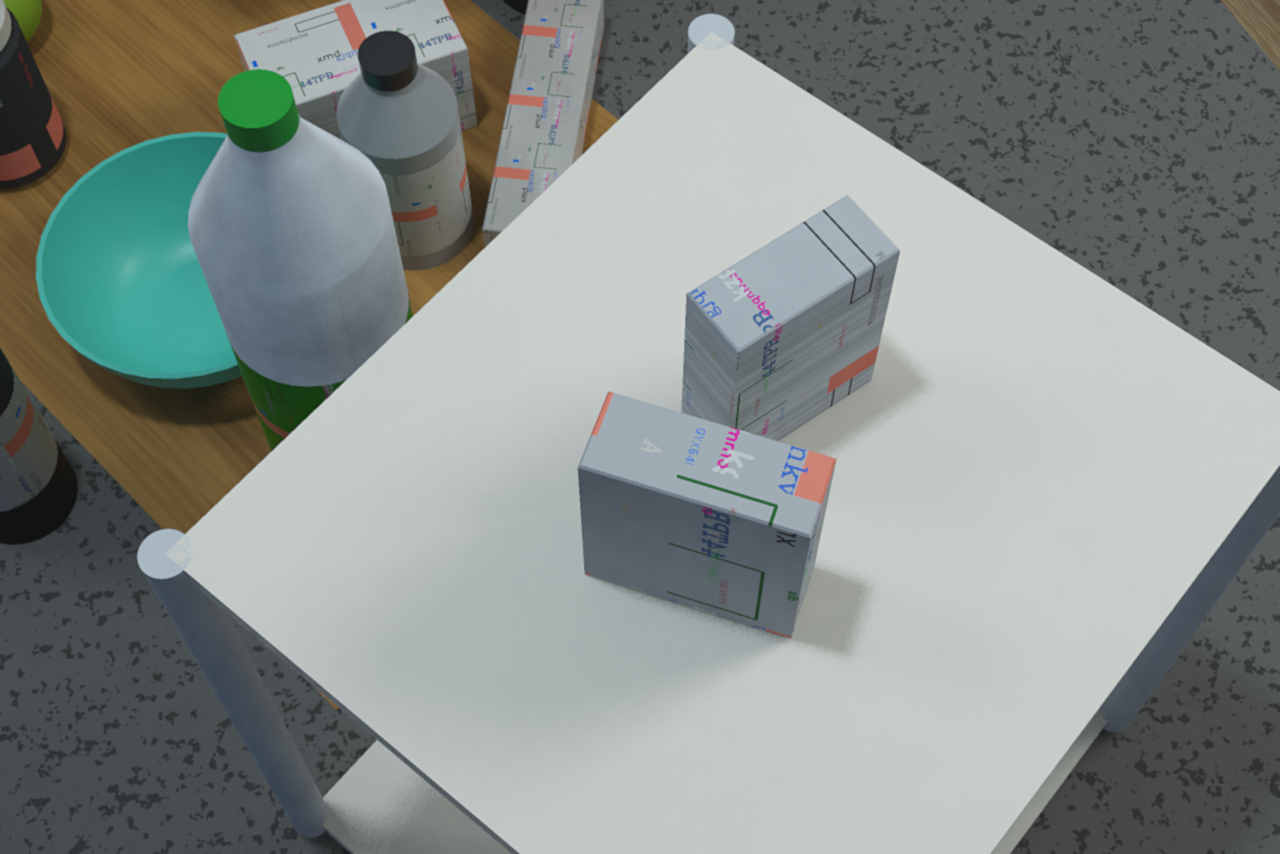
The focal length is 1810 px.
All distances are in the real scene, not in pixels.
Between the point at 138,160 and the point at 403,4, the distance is 178 millimeters.
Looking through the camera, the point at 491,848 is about 886 millimeters away.
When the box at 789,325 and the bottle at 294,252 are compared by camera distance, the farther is the bottle.
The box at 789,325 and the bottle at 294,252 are 276 millimeters apart.
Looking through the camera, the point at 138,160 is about 1032 millimeters away.
